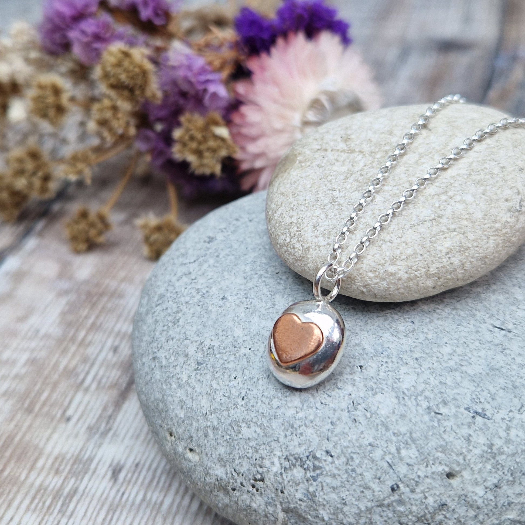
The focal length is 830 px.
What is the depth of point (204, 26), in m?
0.196
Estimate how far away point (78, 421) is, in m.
0.134
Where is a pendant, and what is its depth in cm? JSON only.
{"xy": [306, 340], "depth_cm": 11.1}
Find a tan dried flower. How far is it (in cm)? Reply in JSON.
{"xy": [203, 143], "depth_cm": 15.2}
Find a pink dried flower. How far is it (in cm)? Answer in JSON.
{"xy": [295, 97], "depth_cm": 15.3}
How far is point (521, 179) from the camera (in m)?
0.120
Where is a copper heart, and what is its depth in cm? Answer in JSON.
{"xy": [295, 338], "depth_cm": 11.1}
